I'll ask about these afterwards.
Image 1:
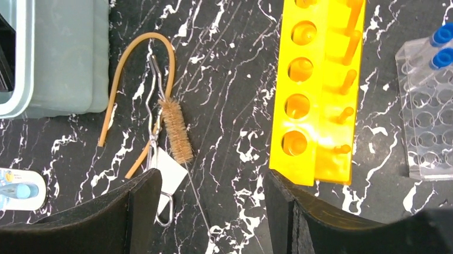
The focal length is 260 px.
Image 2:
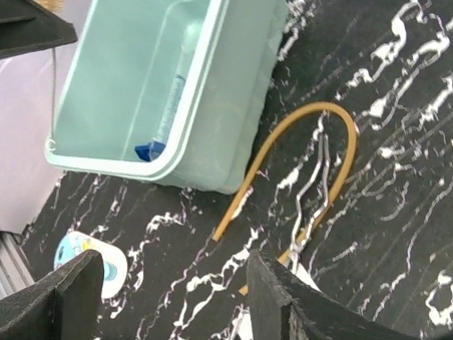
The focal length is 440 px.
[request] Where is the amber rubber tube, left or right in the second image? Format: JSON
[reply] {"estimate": "right"}
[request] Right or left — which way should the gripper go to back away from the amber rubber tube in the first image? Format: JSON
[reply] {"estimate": "right"}
